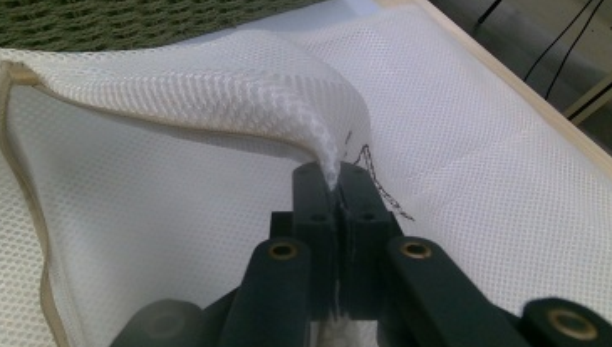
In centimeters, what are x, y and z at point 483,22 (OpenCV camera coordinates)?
(80.2, -68.3, 165.5)

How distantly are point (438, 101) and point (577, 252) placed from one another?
6.18 inches

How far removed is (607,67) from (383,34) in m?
1.271

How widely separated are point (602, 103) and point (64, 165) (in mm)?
1578

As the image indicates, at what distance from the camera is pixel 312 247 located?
0.079 meters

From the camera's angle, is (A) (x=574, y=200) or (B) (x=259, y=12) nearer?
(A) (x=574, y=200)

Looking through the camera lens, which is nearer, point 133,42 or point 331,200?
point 331,200

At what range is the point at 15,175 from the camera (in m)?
0.224

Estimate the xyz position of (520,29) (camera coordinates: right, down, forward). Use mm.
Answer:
(970, -654, 1660)

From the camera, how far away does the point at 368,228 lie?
7.9 centimetres

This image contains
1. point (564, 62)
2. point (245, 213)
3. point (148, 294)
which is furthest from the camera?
point (564, 62)

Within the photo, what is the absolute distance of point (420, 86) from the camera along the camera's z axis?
0.333 meters

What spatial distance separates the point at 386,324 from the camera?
75mm

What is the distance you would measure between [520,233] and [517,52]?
1601mm

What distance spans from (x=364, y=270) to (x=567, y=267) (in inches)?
10.14

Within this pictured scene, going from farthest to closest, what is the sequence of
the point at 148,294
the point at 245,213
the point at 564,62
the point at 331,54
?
the point at 564,62
the point at 331,54
the point at 245,213
the point at 148,294

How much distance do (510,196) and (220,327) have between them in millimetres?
287

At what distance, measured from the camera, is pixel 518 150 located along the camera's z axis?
313 mm

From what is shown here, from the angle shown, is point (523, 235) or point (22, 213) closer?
point (22, 213)

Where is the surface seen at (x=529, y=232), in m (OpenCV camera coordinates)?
(0.166, 0.044, 0.274)

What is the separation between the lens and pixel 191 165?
255 mm

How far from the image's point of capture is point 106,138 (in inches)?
10.03

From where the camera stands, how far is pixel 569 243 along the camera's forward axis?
10.79 inches
